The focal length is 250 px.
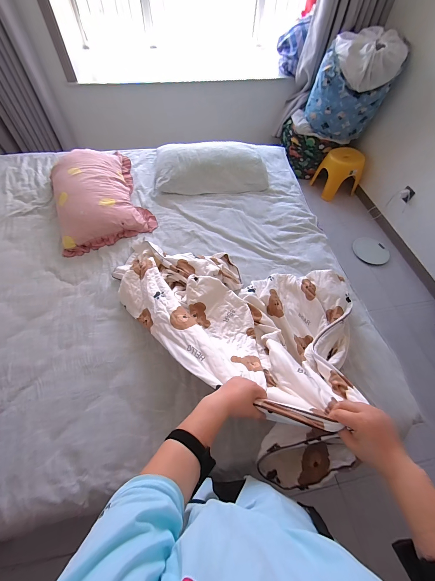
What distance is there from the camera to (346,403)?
443 millimetres

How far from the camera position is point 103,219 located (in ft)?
3.828

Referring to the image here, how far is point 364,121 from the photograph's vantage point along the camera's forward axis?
2049 mm

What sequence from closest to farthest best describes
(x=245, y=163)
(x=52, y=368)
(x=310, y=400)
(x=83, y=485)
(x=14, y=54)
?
(x=310, y=400) → (x=83, y=485) → (x=52, y=368) → (x=245, y=163) → (x=14, y=54)

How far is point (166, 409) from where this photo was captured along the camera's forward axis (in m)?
0.833

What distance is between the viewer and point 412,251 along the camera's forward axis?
2.029 m

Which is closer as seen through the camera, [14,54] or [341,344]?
[341,344]

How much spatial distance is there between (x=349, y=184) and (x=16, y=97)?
2.903 metres

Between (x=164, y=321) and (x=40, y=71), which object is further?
(x=40, y=71)

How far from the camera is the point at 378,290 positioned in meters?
1.814

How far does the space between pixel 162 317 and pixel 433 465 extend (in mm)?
1706

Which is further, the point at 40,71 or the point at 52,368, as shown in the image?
the point at 40,71

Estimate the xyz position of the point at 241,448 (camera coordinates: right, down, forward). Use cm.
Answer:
(7.6, 49.5, 78.3)

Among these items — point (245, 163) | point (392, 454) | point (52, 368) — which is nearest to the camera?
point (392, 454)

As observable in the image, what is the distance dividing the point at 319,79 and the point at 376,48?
1.338 feet

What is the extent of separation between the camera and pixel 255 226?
4.392 ft

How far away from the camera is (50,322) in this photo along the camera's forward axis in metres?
1.003

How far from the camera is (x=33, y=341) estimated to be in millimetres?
958

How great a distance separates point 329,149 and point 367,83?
0.548 metres

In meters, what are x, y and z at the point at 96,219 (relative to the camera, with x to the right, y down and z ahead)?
(-0.560, -0.328, 1.155)

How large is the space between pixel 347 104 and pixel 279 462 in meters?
2.398

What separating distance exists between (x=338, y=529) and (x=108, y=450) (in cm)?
63.2

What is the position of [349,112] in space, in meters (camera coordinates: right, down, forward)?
(1.032, -1.387, 1.948)
